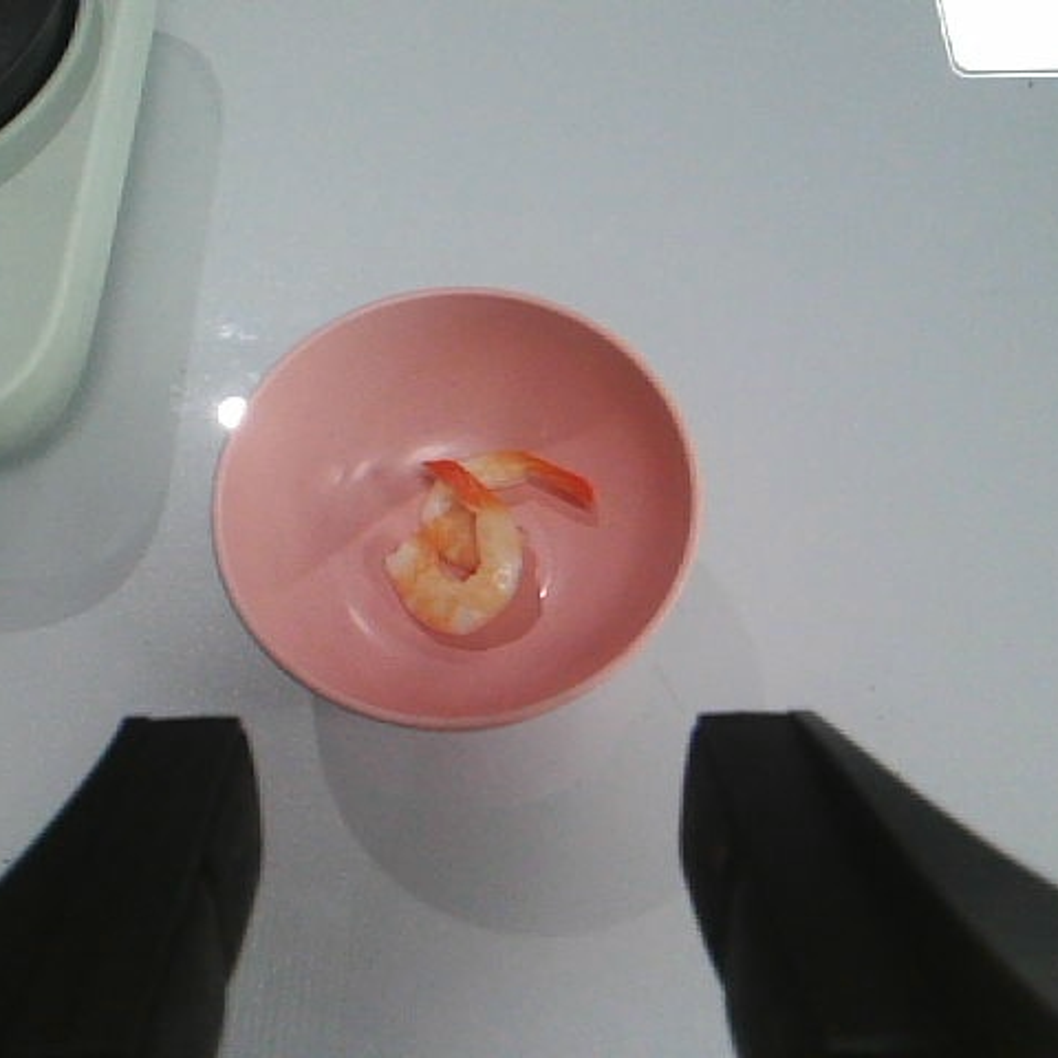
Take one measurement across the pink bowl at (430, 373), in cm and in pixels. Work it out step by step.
Physical size: about 13.3 cm
Edge pixels: (252, 630), (658, 386)
Size in the image = sqrt((658 - 252)^2 + (630 - 386)^2) = 474 px
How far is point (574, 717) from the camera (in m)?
0.332
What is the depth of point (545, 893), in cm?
31.1
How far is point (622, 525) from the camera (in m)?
0.327
